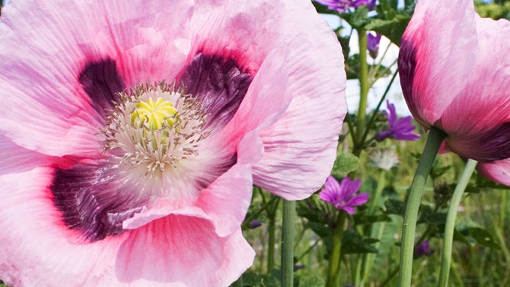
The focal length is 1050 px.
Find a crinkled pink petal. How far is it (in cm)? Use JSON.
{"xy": [306, 67], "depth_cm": 30.4}
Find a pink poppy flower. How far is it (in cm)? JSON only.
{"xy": [486, 71], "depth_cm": 31.7}
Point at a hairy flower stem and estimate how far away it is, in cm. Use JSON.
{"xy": [443, 275], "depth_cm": 40.4}
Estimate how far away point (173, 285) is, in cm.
28.5
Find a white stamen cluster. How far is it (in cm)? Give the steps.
Pixel: (155, 128)
Edges: (106, 138), (206, 118)
Apparent size = √((206 - 106)² + (138 - 118)²) = 102 px
True size ≈ 3.2 cm
Distance from the camera = focal length × true size / apparent size = 1050 × 3.2 / 102 = 32.9 cm
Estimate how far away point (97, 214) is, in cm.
31.7
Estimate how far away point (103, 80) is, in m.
0.328
